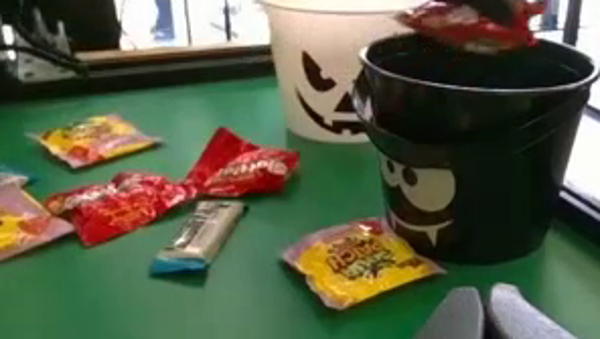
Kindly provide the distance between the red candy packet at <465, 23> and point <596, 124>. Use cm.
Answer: It comes to 306.5 cm.
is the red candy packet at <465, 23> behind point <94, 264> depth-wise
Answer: No.
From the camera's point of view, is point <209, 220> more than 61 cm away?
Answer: No.
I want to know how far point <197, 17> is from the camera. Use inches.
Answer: Roughly 129.5 in from the viewpoint.
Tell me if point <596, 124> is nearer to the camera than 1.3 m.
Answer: No.
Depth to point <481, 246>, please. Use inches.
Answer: The camera is 15.4 in from point <481, 246>.
